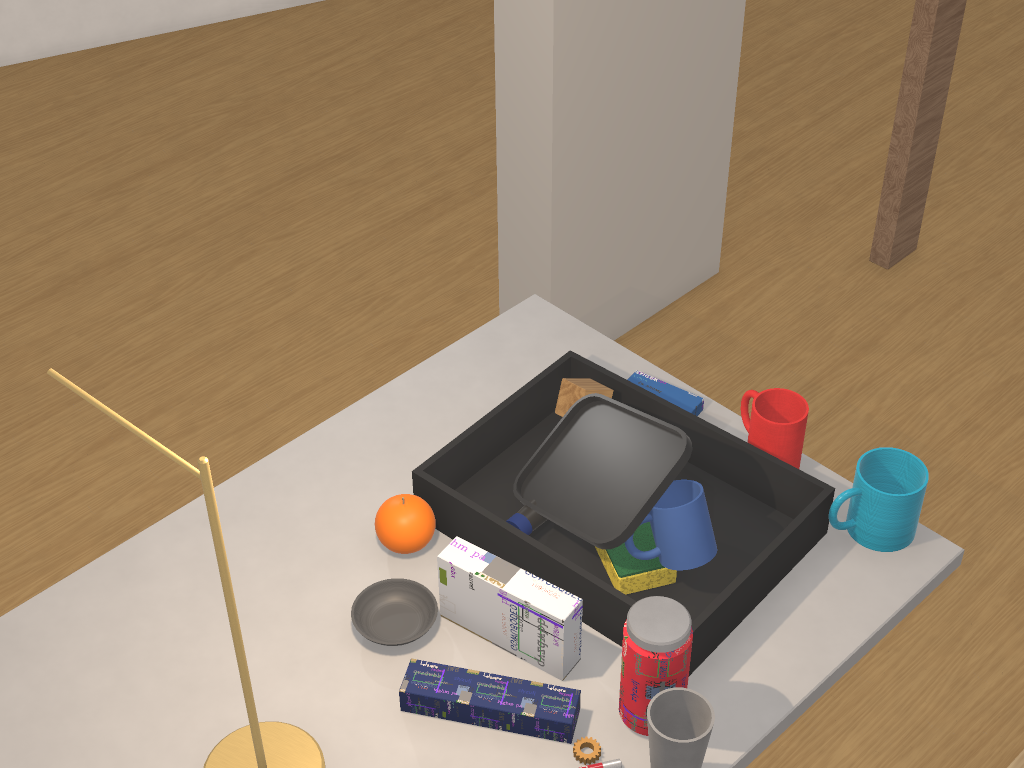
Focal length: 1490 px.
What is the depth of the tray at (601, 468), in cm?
176.5
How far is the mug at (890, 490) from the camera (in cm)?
176.5
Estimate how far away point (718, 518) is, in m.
1.82
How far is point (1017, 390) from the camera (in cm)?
335.5
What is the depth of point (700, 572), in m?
1.75
